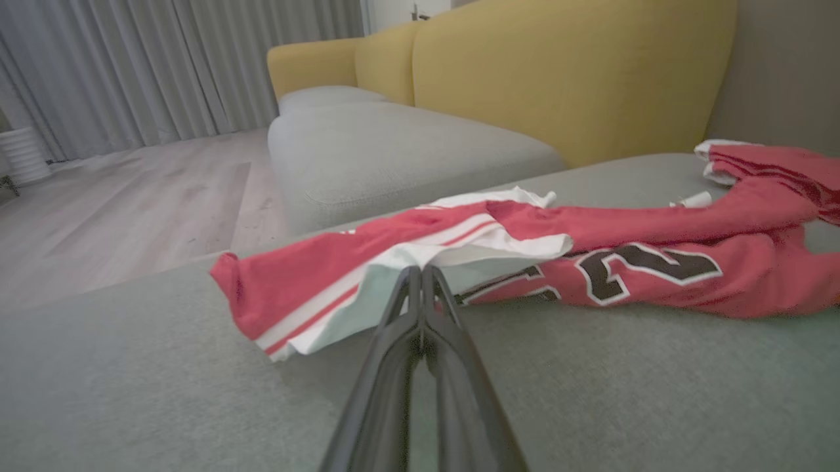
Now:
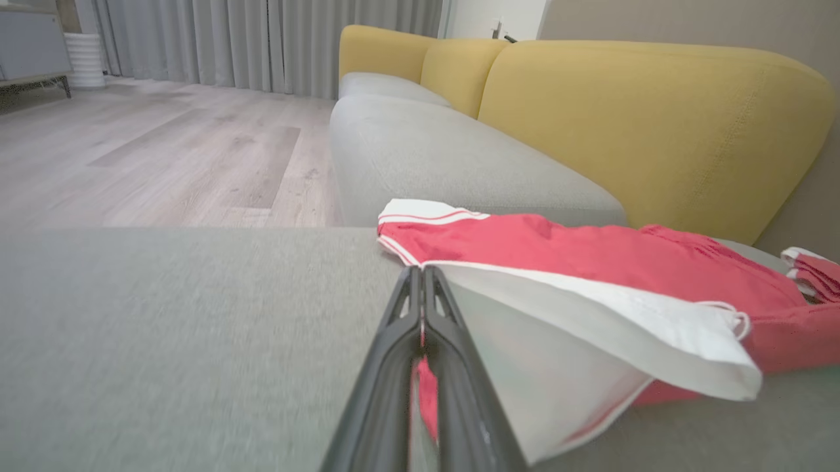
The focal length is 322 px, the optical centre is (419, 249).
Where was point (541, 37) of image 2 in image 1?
[454, 5]
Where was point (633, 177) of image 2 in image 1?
[560, 118]
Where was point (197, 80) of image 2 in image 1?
[142, 143]
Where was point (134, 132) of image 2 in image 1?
[86, 211]
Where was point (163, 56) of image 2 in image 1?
[102, 129]
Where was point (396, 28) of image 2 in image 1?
[321, 38]
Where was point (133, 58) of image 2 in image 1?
[73, 140]
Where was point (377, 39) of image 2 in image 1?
[302, 54]
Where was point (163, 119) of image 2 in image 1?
[113, 191]
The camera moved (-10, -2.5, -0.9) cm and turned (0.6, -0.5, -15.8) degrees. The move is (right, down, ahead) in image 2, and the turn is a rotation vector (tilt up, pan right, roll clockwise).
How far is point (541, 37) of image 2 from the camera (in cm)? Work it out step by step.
In image 1: (454, 5)
Lens distortion: small
Corrected for the turn = (454, 5) rotated by (-0.6, 0.5, 15.8) degrees = (521, 29)
Shift in x = 521 - 541 = -20 px
Pixels from centre = 521 - 419 = 102 px
Depth = (focal length * move right - pixels from centre * move ahead) / shift = (322 * (-10) - 102 * (-0.9)) / (-20) = (-3220 - (-91.8)) / (-20) = -3128.2 / (-20) = 156.4 cm
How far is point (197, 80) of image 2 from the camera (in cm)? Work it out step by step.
In image 1: (142, 143)
Lens distortion: too large to triangulate
Depth ~ 288.8 cm
